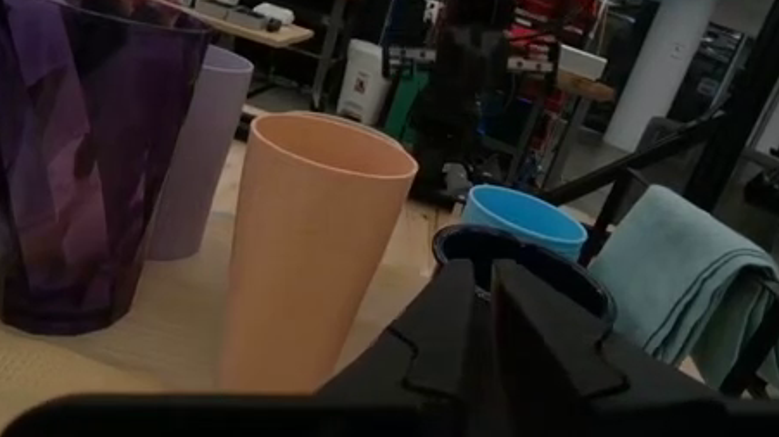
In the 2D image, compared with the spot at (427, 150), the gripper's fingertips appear lower.
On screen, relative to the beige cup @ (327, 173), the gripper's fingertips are lower.
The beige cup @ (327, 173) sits 24.5 centimeters from the camera.
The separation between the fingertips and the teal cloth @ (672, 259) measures 23.0 centimeters.
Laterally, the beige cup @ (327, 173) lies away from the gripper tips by 5.9 centimeters left.
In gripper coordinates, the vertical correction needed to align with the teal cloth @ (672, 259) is 8.3 centimeters down.
